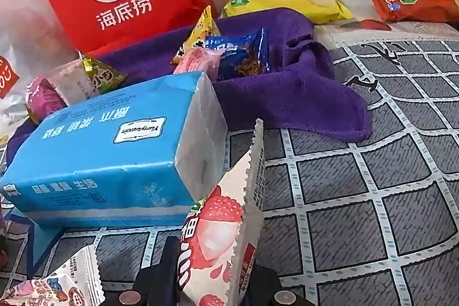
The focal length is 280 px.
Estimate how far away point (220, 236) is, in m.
0.09
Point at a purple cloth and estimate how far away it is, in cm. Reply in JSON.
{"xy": [303, 96], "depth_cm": 17.0}
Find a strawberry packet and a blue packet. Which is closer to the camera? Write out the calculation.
Strawberry packet: at (223, 226), depth ≈ 8.9 cm
Blue packet: at (245, 56), depth ≈ 23.0 cm
Comparison: 8.9 < 23.0
Answer: strawberry packet
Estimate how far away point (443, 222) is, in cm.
10.0
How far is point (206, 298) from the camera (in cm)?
8.1
